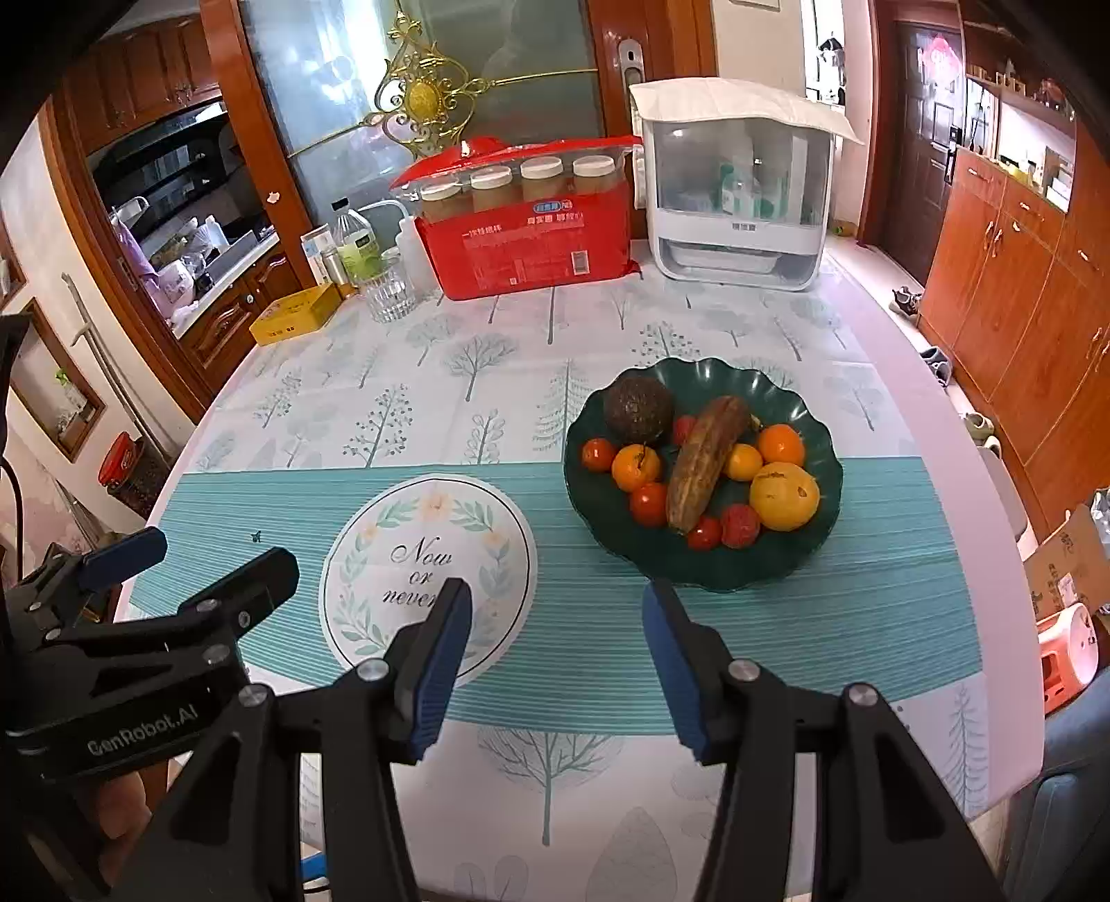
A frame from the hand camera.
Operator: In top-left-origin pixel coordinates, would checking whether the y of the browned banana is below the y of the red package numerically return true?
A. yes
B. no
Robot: B
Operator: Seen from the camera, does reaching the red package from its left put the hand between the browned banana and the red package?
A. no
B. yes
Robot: A
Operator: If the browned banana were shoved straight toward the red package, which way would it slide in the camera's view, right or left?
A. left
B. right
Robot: A
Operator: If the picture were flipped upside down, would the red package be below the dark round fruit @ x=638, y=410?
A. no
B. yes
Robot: B
